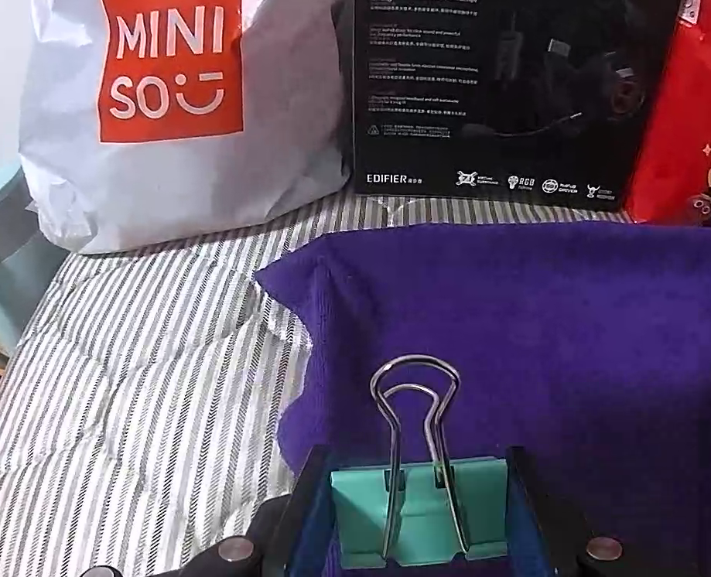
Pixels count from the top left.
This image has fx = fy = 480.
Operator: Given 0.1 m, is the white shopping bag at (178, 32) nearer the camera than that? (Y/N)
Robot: N
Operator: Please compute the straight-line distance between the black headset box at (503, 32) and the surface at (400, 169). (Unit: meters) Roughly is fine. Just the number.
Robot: 0.12
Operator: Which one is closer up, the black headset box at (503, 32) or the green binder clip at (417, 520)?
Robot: green binder clip
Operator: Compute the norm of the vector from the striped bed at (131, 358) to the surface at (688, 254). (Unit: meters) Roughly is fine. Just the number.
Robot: 0.35
